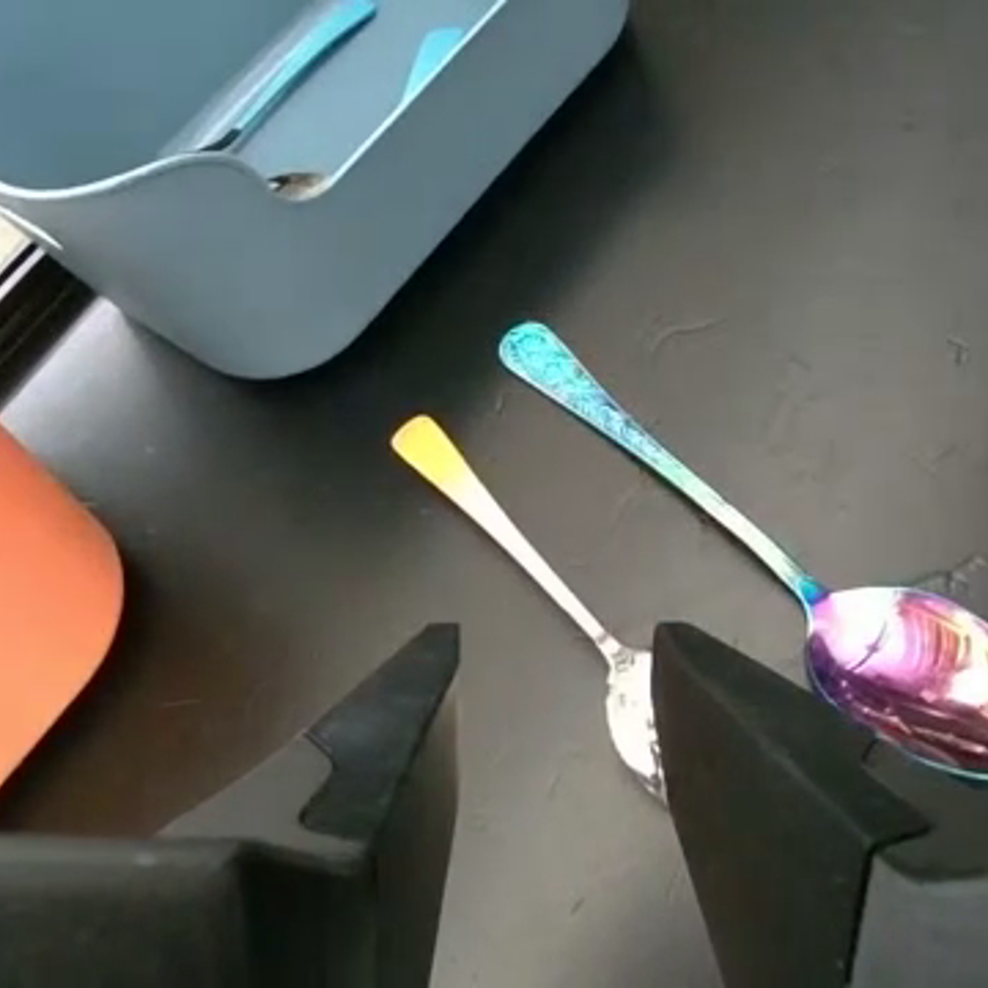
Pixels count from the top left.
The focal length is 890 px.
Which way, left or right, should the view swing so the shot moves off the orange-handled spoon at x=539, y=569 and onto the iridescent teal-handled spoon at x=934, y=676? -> Right
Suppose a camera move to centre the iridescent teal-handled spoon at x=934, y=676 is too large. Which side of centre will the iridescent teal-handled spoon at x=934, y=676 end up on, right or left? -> Left
